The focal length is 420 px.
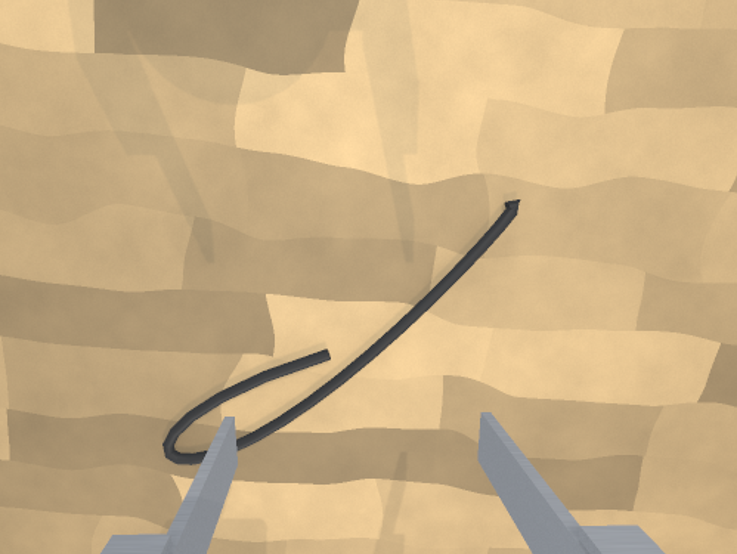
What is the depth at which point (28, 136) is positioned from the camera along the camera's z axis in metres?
0.213

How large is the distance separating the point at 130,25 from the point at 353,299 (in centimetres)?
18.0

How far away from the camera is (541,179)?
0.239 m

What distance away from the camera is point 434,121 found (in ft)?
0.752

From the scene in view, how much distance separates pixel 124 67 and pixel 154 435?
0.208 metres

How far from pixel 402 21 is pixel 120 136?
0.513 feet

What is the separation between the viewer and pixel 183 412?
24.5 centimetres

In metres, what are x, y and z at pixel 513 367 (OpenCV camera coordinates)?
(0.085, 0.054, 0.256)

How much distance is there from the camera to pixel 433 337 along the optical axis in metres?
0.249

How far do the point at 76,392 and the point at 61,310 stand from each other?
0.167ft

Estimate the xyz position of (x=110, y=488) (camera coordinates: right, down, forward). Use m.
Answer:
(-0.166, 0.136, 0.249)

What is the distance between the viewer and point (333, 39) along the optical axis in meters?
0.219

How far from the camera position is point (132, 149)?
8.60 inches

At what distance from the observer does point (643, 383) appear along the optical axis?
0.866 ft

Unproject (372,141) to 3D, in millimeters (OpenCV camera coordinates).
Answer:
(1, -71, 228)

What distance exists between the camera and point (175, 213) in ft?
0.740
